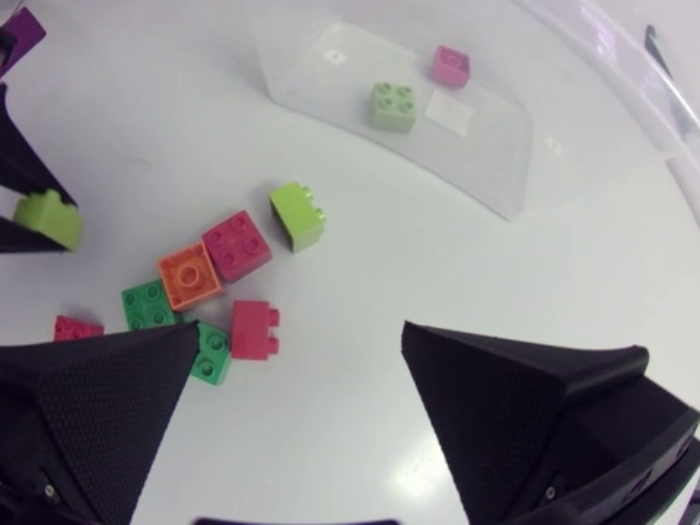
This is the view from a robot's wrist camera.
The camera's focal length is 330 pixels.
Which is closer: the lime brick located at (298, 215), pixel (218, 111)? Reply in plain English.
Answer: The lime brick located at (298, 215) sits closer.
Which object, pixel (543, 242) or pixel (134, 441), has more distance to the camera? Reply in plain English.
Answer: Pixel (543, 242) is farther.
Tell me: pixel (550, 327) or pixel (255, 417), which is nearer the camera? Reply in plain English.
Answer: Closer: pixel (255, 417)
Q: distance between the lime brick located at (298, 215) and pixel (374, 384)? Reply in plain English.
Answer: Around 0.114 metres.
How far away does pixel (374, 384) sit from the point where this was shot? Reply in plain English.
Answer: Roughly 0.199 metres from the viewpoint.
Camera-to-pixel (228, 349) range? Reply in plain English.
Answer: Close to 0.171 metres.
